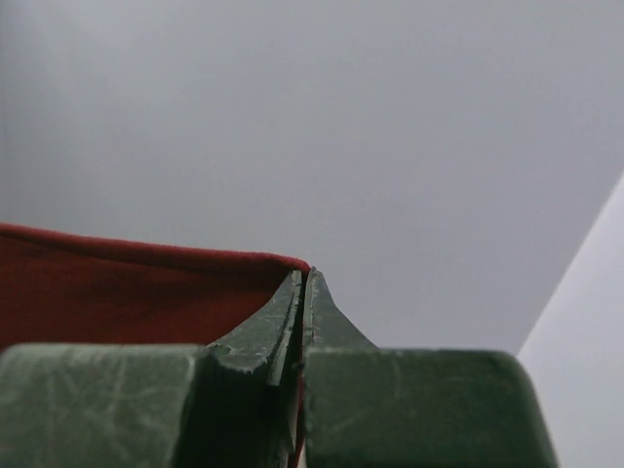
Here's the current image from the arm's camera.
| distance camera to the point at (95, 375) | 3.3 centimetres |
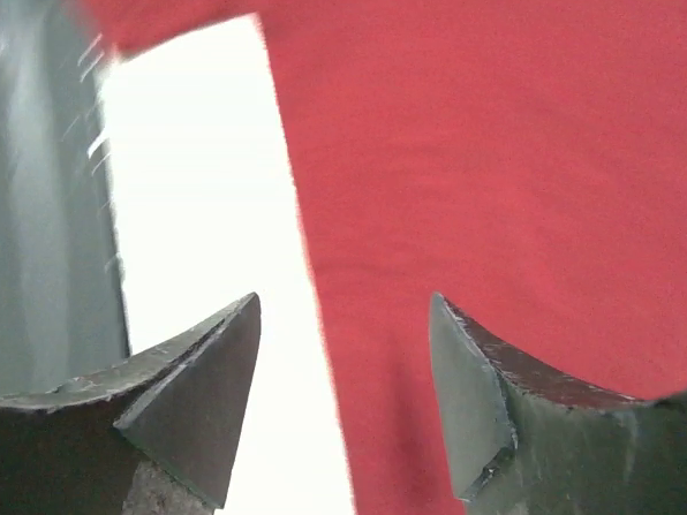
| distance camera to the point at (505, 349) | 9.7 centimetres |
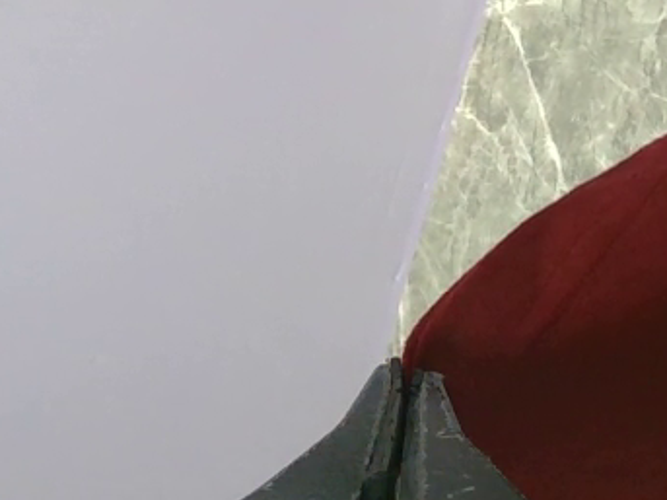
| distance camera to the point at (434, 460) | 9.4 centimetres |
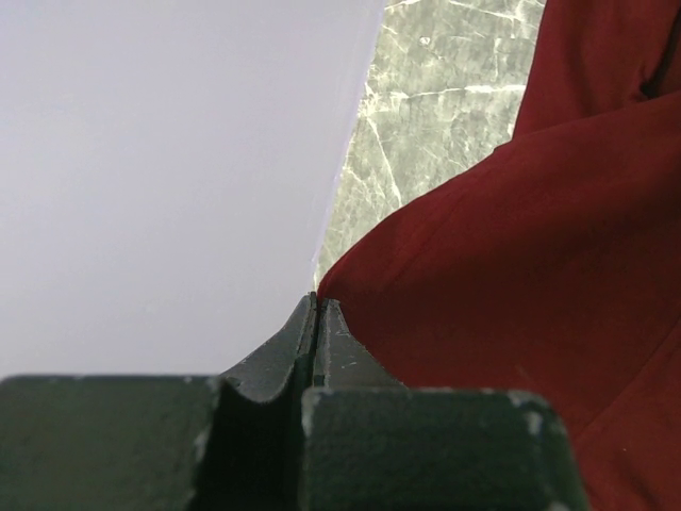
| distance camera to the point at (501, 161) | 20.8 centimetres |
